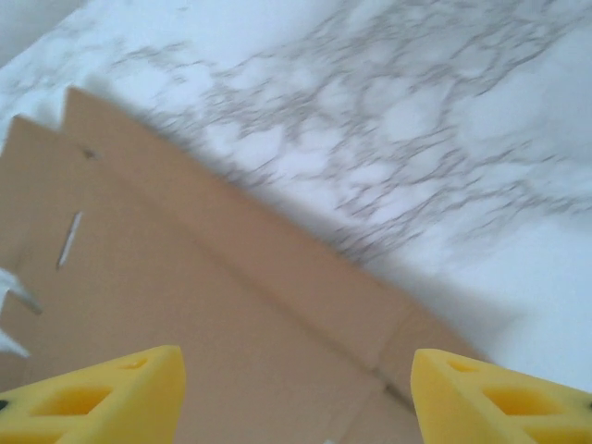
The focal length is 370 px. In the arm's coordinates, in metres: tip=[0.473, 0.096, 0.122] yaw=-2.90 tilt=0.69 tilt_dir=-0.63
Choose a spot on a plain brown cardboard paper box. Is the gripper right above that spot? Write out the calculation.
Plain brown cardboard paper box: at (375, 321)
Where the gripper would land: (396, 309)
Gap right in the image: about -0.012 m
Gap up in the image: about -0.007 m
Image right, in the arm's axes = (cos(yaw), sin(yaw)) = (cos(-2.90), sin(-2.90)) = (-0.971, -0.239)
Image up, in the arm's axes = (-sin(yaw), cos(yaw)) = (0.239, -0.971)
Move = gap right * image right + gap up * image up = -0.012 * (-0.971, -0.239) + (-0.007) * (0.239, -0.971) = (0.010, 0.010) m
Goal = tip + move = (0.473, 0.096) + (0.010, 0.010) = (0.483, 0.106) m
Length of the move = sqrt(0.010^2 + 0.010^2) = 0.014 m
Lined up (within 0.02 m)? 0.014 < 0.02, so yes
